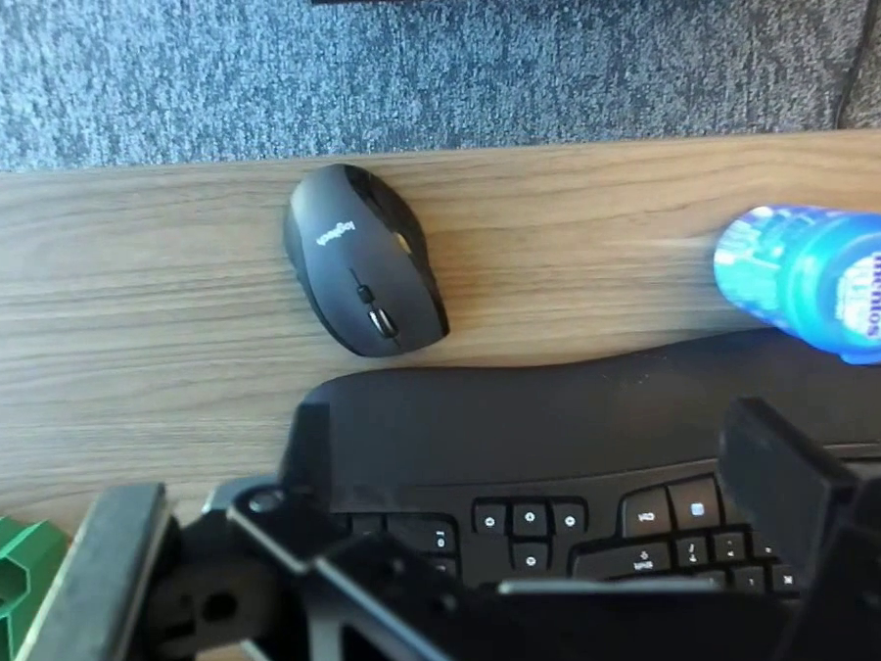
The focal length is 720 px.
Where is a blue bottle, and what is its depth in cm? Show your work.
Location: (833, 272)
Endpoints: (798, 337), (856, 213)
Size in pixels = √((856 − 798)² + (337 − 213)²) = 137 px
True size ≈ 5.2 cm
Distance from the camera = focal length × true size ÷ size in pixels = 720 × 5.2 ÷ 137 = 27.3 cm
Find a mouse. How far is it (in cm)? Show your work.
Location: (354, 238)
Endpoints: (323, 167), (402, 353)
Size in pixels = √((402 − 323)² + (353 − 167)²) = 202 px
True size ≈ 10.2 cm
Distance from the camera = focal length × true size ÷ size in pixels = 720 × 10.2 ÷ 202 = 36.4 cm
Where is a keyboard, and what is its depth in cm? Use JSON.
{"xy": [529, 471], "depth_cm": 37.7}
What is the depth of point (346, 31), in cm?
105.7
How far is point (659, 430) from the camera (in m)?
0.369
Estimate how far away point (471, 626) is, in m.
0.079
